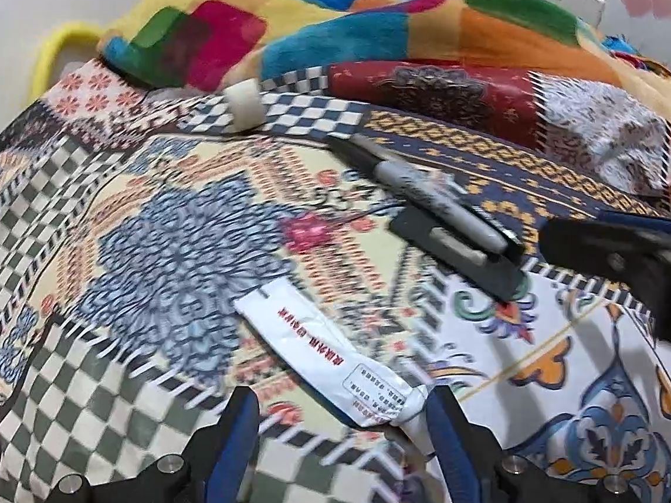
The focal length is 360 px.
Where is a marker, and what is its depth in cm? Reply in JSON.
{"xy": [437, 195], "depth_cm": 18.4}
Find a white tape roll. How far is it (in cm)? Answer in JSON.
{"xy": [244, 104], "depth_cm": 21.7}
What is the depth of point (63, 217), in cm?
20.3
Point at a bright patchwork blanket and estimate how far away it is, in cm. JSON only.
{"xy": [343, 25], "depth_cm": 30.0}
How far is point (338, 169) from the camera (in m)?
0.210
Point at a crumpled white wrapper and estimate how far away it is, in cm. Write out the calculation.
Position in the image: (325, 357)
Edges: (320, 394), (356, 348)
Size in pixels = √((356 − 320)² + (394 − 348)²) = 58 px
Actual size ≈ 2.4 cm
Depth = focal length × actual size ÷ size in pixels = 360 × 2.4 ÷ 58 = 14.9 cm
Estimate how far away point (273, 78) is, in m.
0.344
